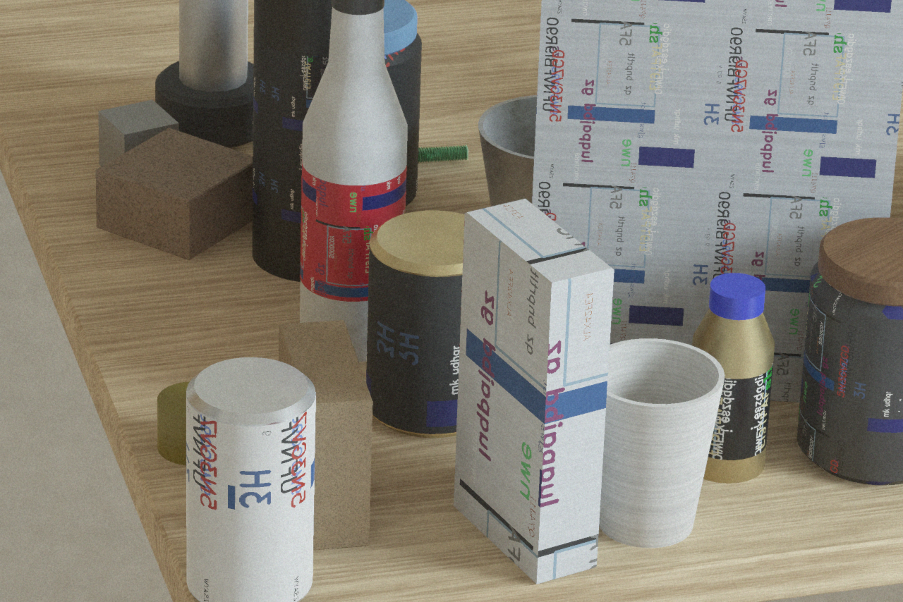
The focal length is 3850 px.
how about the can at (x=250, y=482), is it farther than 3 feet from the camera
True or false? true
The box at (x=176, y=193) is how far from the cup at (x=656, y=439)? 1.4 feet
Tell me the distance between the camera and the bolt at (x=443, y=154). 8.1 feet
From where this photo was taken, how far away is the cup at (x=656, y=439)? 6.6 feet
